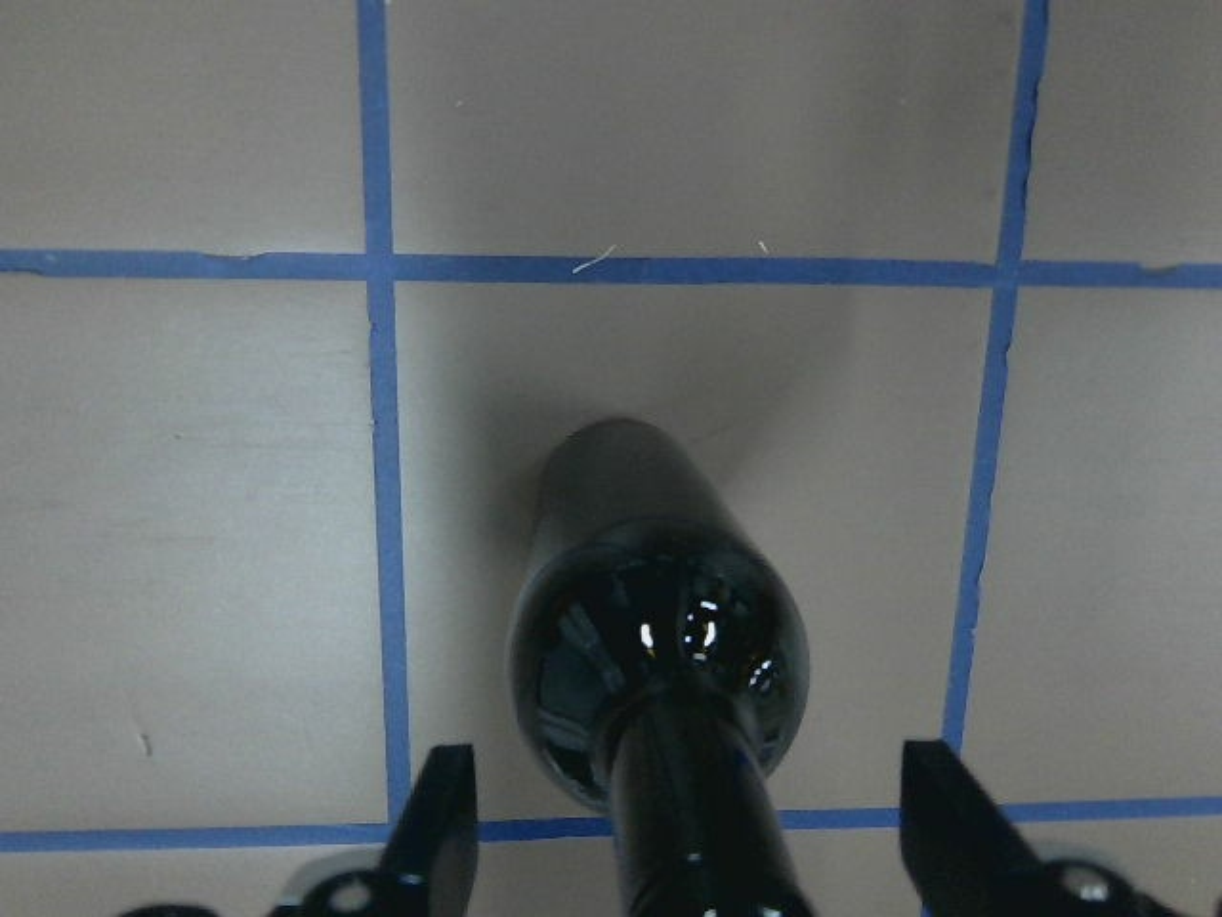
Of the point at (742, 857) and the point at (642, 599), the point at (642, 599) is lower.
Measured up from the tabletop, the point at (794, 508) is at 0.0 cm.
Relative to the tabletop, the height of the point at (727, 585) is 16.0 cm.
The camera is 34.1 cm above the tabletop.
